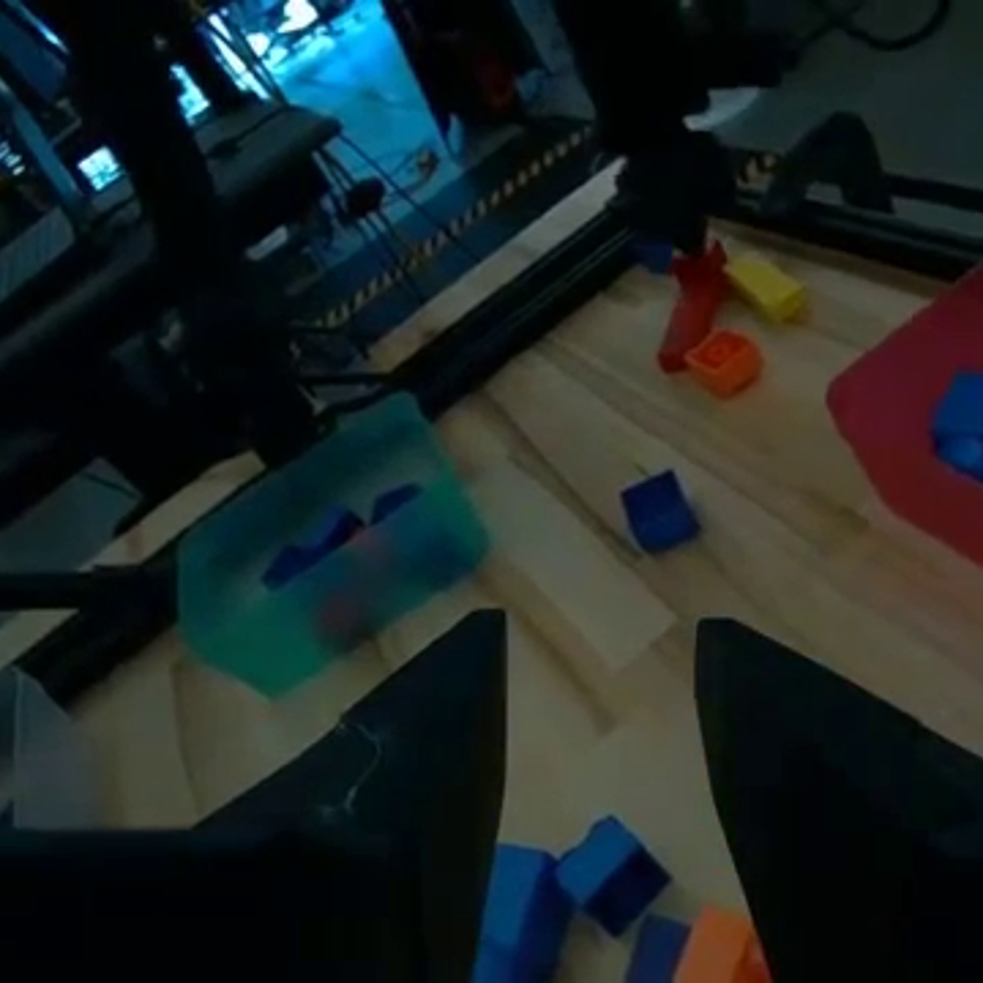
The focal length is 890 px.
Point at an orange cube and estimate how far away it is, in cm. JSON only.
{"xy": [727, 356], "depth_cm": 52.3}
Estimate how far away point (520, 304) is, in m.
0.71
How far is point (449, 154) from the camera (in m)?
3.74
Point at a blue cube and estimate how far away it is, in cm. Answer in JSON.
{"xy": [613, 877], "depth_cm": 32.3}
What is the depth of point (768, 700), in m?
0.08
